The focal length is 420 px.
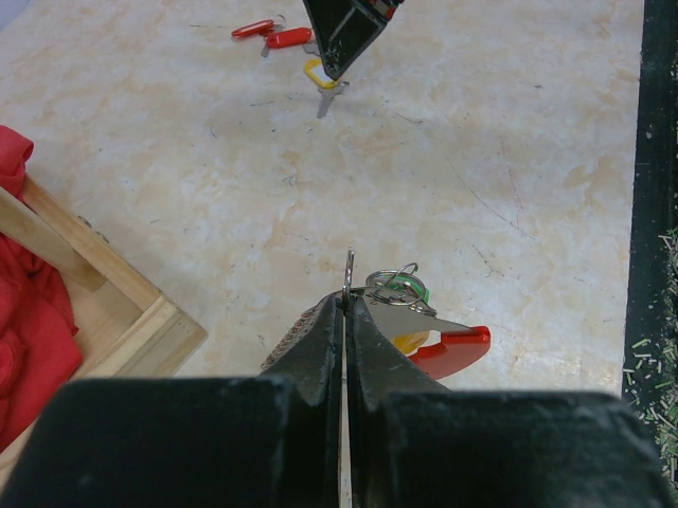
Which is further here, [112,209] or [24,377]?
[112,209]

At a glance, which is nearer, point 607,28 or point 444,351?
point 444,351

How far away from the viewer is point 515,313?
0.282 m

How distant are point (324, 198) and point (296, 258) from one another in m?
0.059

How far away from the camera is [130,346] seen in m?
0.238

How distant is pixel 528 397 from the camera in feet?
0.109

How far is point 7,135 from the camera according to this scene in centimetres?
29.8

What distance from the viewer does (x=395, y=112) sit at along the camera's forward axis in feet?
1.246

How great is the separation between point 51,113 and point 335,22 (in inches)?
12.50

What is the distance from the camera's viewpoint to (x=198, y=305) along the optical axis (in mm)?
304

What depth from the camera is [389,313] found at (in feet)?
0.494

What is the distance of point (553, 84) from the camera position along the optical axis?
38.2cm

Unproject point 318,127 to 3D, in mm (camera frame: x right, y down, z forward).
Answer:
(-24, -117, 379)

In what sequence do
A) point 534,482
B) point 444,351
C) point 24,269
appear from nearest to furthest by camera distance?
point 534,482 → point 444,351 → point 24,269

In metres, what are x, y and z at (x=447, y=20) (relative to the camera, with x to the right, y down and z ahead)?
(0.110, -0.250, 0.438)

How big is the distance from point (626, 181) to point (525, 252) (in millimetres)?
109

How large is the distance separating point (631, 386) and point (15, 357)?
38.8 cm
